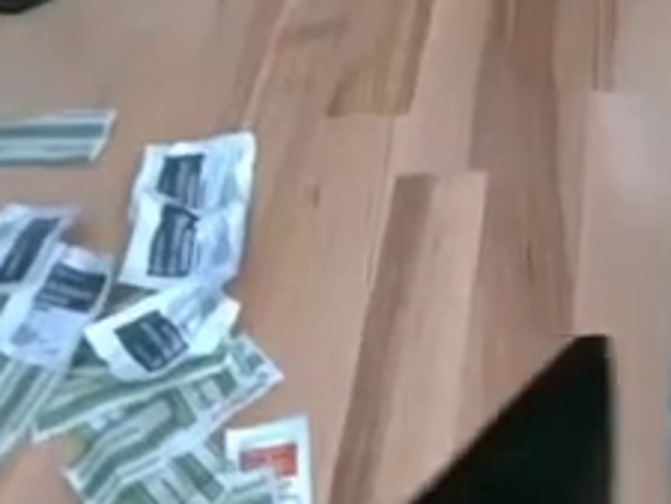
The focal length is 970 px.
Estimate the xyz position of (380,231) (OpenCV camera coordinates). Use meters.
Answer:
(0.022, -0.010, 0.440)

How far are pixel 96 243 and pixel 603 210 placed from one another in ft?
0.77

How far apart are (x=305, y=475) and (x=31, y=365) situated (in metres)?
0.14

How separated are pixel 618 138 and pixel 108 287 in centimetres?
23.6

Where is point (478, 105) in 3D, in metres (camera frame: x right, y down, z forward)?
(0.070, -0.071, 0.469)

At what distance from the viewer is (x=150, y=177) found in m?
0.50

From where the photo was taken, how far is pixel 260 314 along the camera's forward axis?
0.43 m

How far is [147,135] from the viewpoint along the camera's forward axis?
524 millimetres

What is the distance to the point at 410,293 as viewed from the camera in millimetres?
415

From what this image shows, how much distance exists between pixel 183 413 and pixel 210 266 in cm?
7.1

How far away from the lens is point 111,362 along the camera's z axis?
436mm

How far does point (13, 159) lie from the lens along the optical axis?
1.776ft

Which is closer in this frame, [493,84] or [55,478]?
[55,478]

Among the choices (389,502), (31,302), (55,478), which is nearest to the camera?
(389,502)

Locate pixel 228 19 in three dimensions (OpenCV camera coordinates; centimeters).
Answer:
(-5.6, -13.0, 56.6)

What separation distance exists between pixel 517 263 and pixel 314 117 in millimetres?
144

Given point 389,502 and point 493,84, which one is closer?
point 389,502

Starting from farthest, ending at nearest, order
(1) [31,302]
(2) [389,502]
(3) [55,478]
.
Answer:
(1) [31,302], (3) [55,478], (2) [389,502]

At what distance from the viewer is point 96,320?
45.2cm

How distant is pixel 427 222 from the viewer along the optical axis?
435 mm

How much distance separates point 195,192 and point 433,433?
0.18 m

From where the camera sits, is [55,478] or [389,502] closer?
[389,502]

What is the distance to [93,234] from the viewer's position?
1.604 feet
